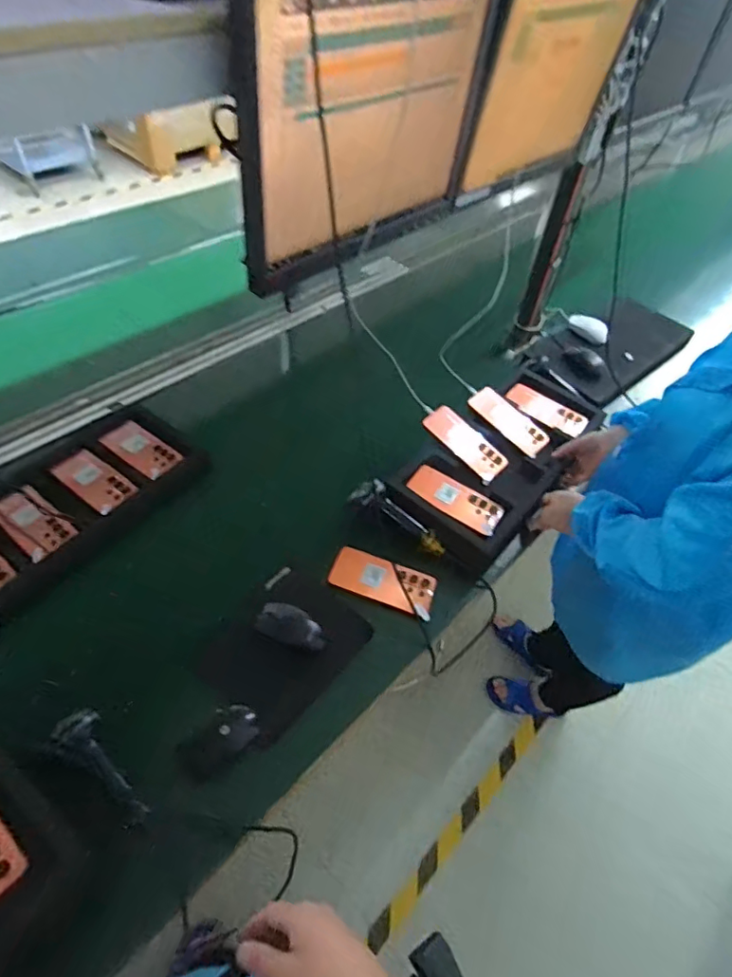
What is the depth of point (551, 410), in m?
1.133
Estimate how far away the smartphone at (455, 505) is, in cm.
95.7
